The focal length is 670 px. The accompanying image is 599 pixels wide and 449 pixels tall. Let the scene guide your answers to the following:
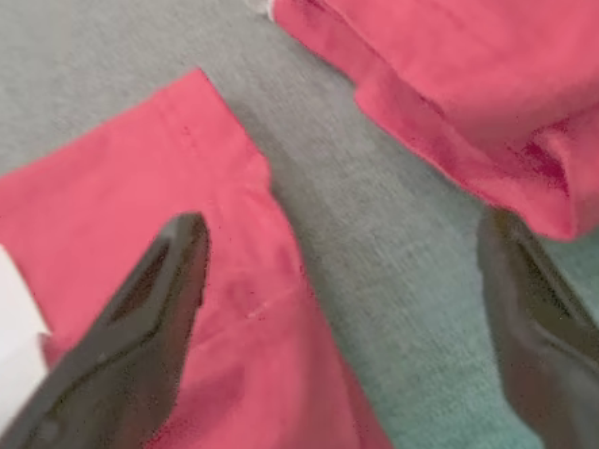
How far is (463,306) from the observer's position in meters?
0.14

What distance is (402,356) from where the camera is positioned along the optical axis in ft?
0.45

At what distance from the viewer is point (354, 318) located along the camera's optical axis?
144mm

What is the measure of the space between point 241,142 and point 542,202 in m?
0.07

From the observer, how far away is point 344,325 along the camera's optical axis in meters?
0.14

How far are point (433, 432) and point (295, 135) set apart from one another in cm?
8.5

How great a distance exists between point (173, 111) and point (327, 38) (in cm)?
4.6

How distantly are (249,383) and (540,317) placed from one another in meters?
0.06

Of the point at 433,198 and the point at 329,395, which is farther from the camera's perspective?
the point at 433,198

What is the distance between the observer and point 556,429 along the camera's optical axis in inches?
3.02

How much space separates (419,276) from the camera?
146 millimetres

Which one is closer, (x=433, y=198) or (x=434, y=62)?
(x=434, y=62)

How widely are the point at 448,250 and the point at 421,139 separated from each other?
0.03m

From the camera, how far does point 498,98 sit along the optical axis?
0.381ft

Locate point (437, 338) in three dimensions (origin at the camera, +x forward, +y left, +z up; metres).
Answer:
(0.137, -0.028, -0.023)

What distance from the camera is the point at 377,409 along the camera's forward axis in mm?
132

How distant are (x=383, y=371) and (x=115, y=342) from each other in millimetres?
67

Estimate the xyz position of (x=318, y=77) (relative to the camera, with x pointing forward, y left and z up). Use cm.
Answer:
(18.9, -0.5, 4.2)

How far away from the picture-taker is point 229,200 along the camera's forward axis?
0.15 m

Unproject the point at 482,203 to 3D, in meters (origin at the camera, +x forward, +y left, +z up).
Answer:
(0.151, -0.042, 0.005)
